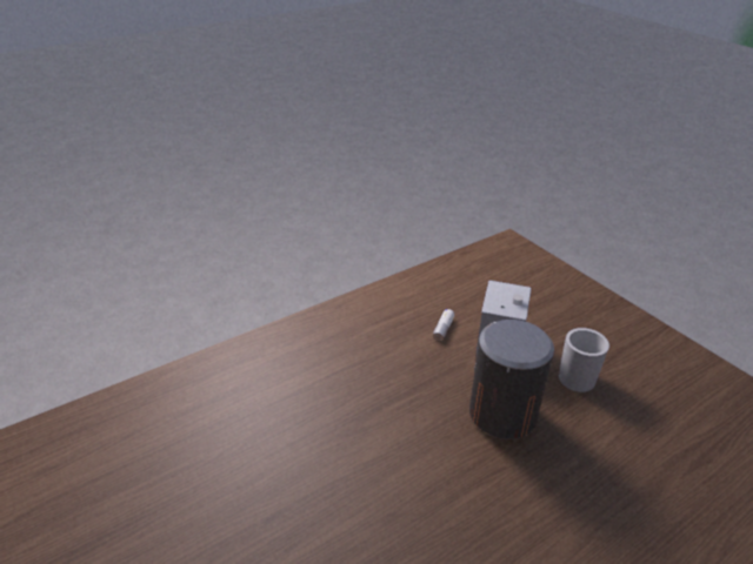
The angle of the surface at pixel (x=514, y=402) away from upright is 0°.
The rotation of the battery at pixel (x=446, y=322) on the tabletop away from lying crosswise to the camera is 68°.
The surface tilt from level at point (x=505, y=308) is 1°.
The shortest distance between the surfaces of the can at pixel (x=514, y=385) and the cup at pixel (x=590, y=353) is 2.1 in.
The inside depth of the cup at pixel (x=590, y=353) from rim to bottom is 2.0 in.
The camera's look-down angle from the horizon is 36°.
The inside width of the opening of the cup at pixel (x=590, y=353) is 1.6 in.
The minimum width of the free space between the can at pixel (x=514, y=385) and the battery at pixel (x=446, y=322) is 3.8 in.
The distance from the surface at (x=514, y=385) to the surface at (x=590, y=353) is 6.6 in.
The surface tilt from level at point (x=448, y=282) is 0°.
